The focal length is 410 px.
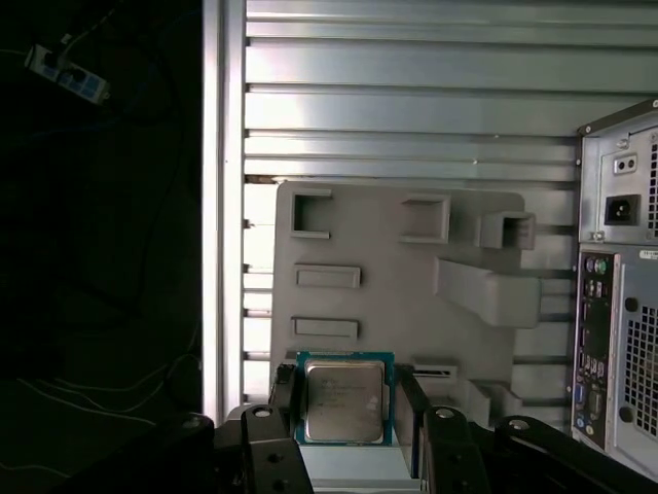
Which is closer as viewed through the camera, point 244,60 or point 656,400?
point 656,400

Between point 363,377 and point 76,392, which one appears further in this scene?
point 76,392

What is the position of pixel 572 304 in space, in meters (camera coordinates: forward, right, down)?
(0.366, 0.222, 0.045)

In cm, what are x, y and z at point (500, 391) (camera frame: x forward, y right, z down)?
(35.0, 15.0, 11.8)

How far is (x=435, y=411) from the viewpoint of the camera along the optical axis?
4.45 inches

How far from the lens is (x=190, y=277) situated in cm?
121.1

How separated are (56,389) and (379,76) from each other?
1.37 meters

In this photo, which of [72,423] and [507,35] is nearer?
[507,35]

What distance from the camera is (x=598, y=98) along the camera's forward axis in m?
0.36

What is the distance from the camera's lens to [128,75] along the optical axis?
1171 millimetres

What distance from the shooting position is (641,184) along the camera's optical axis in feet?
0.99

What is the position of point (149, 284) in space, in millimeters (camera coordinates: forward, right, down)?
(1213, -530, 89)

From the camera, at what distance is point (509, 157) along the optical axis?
36.0cm

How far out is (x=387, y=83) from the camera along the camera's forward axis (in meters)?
0.36

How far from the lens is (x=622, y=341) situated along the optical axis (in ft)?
0.98

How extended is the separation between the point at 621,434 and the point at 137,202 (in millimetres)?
1220

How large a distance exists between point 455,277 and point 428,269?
0.06 m

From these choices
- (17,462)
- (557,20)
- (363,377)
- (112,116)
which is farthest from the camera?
(17,462)

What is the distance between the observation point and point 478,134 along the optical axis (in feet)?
1.18

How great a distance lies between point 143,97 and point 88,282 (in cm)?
57.1

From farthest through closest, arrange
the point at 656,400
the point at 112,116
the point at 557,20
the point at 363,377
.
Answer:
the point at 112,116, the point at 557,20, the point at 656,400, the point at 363,377

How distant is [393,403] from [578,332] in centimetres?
27.8

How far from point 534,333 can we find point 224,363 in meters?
0.28
